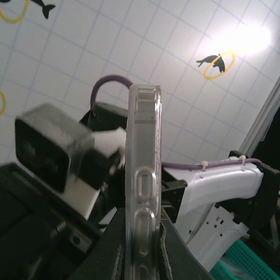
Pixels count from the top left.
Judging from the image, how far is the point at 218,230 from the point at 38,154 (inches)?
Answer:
Approximately 15.3 inches.
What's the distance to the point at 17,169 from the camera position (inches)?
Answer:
Approximately 6.8 inches.
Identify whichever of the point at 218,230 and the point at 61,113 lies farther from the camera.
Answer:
The point at 218,230.
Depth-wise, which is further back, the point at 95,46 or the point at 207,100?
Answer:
The point at 207,100.
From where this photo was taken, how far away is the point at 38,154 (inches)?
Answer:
Approximately 5.1 inches.
